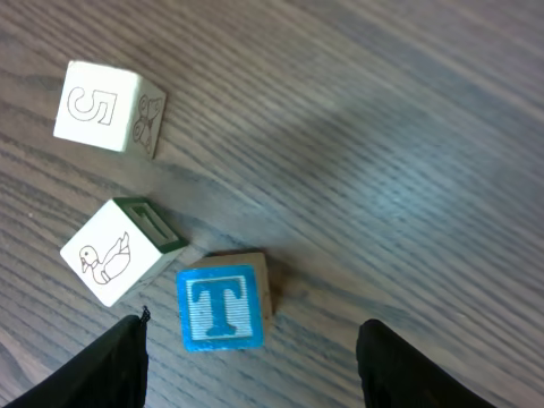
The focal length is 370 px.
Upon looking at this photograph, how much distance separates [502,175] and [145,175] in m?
0.152

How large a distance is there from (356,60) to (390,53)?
1.4cm

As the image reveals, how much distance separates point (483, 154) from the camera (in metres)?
0.151

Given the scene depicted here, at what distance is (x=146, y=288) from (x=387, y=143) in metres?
0.124

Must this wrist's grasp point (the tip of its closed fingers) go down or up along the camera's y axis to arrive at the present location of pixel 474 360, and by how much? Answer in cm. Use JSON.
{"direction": "down", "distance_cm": 3.0}

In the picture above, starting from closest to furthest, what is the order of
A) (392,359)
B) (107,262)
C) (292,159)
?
1. (392,359)
2. (107,262)
3. (292,159)

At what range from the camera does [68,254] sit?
13.9cm

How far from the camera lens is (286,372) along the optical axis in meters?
0.160

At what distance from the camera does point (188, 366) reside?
0.164 m

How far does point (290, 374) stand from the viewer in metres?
0.159

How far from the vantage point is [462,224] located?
15.2 centimetres

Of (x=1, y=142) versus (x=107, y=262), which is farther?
(x=1, y=142)

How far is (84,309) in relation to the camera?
16.9 centimetres

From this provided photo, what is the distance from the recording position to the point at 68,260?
0.139 meters

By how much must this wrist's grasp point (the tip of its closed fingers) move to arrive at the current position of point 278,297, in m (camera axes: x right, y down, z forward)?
(0.005, 0.006, 0.065)

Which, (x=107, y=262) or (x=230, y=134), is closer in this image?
(x=107, y=262)

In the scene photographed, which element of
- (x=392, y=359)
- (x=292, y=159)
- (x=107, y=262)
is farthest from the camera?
(x=292, y=159)

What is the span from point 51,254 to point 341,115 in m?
0.149

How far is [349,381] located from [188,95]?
143 mm

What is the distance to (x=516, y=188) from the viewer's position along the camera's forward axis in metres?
0.150

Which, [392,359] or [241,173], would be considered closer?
[392,359]

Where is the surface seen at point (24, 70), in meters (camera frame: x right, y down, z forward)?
(-0.119, -0.064, 0.172)

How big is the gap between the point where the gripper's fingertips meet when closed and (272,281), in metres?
0.065

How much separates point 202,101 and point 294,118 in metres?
0.042

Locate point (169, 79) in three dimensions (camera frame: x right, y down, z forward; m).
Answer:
(-0.046, -0.056, 0.164)

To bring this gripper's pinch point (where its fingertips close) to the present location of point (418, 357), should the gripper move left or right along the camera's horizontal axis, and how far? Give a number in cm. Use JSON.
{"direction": "right", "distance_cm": 3.1}

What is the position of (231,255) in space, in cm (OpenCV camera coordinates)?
(-1.7, 2.2, 15.8)
